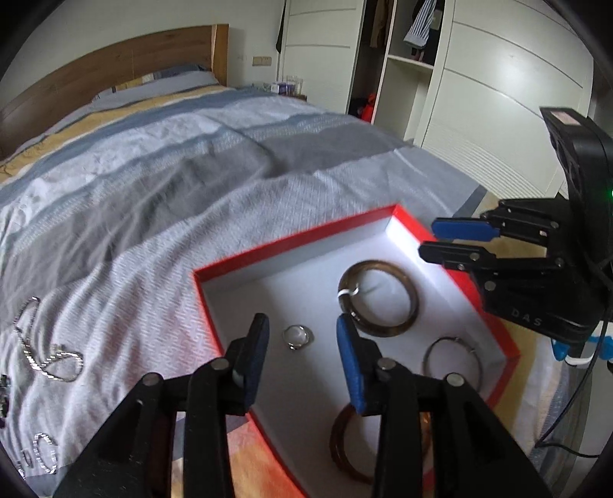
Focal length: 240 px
- the spot at (341, 430) depth estimate: 12.3 centimeters
- Euclidean the spot at (161, 348)–the spot at (333, 411): 13.2 centimeters
- depth at the spot at (333, 411): 13.3 centimeters
